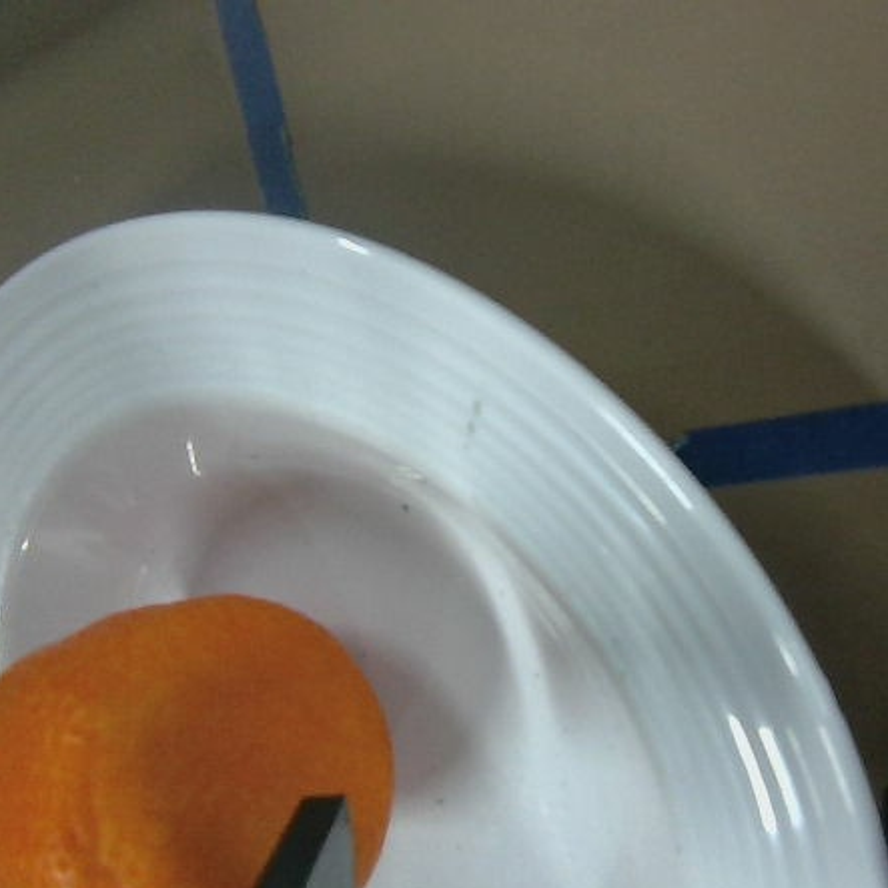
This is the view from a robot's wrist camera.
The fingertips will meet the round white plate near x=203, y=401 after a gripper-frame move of 7.3 centimeters to the left, 7.1 centimeters up and 1.5 centimeters forward.
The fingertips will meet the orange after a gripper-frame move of 7.3 centimeters to the left, 1.7 centimeters up and 2.2 centimeters back.
